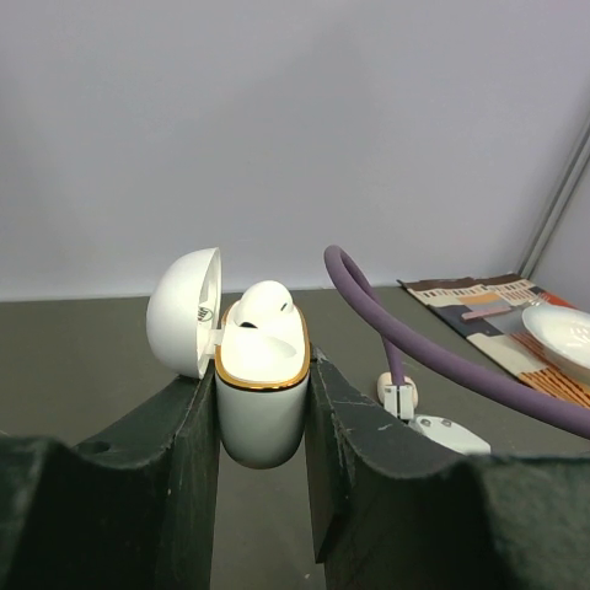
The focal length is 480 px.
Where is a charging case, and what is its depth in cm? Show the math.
Pixel: (262, 361)
Edge pixels: (174, 262), (301, 432)
Apparent size = √((301 - 174)² + (432 - 262)²) = 212 px
Real size ≈ 5.3 cm
Depth = focal length × real size / apparent size = 480 × 5.3 / 212 = 12.0 cm
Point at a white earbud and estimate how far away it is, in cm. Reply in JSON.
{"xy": [266, 301], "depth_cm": 13.3}
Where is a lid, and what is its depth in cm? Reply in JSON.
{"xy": [183, 307], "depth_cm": 10.9}
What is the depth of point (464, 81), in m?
0.728
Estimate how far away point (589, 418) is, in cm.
12.2
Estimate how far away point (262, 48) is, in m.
0.592
